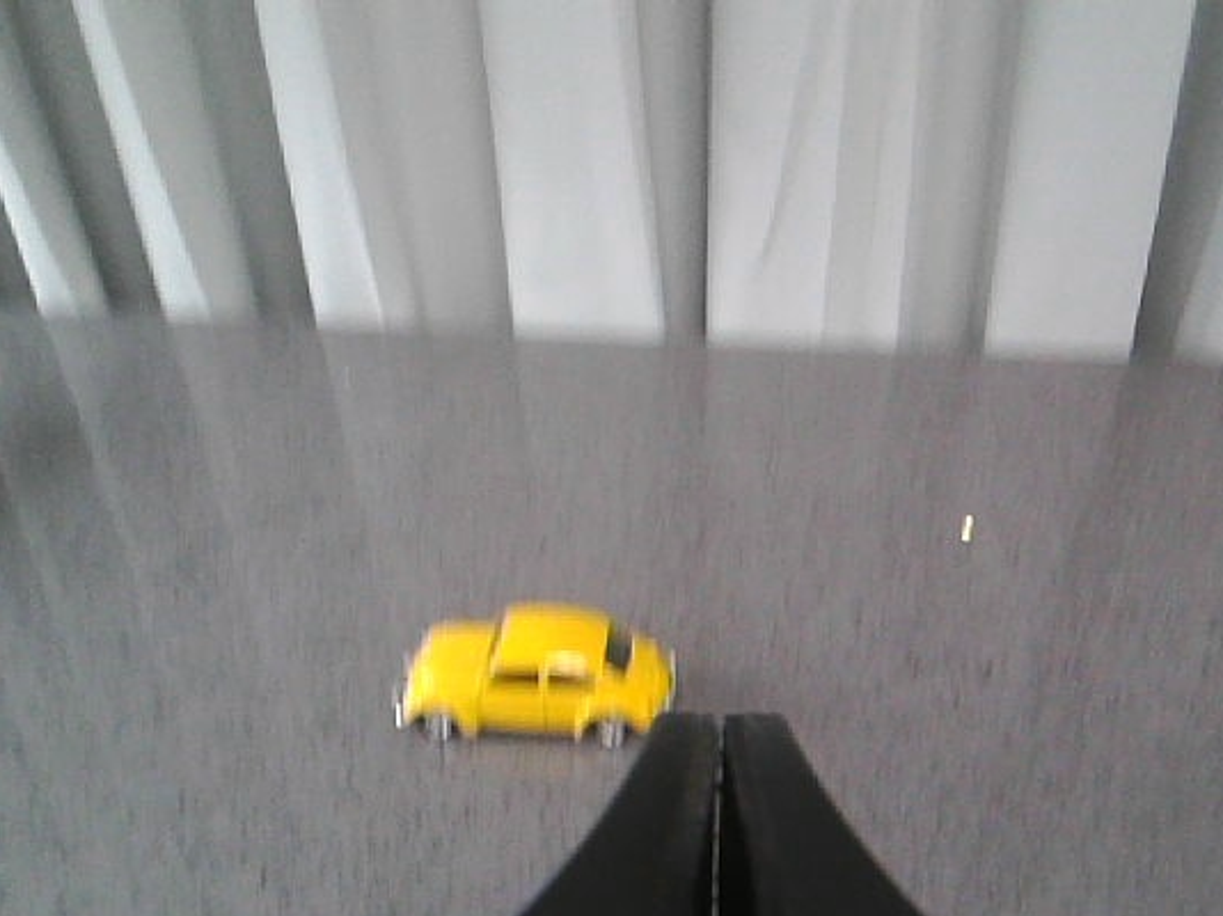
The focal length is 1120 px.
How long is the yellow beetle at (555,665), as best you can tell, in metres? Reply in plain English.
Best guess, 0.107m.
Any idea how wide the yellow beetle at (555,665) is, in metres? Reply in plain English.
Maybe 0.051m.
I'd like the distance from the camera to the yellow beetle at (555,665). Report lengths in metres. Reply in plain English.
It's about 0.439m away.
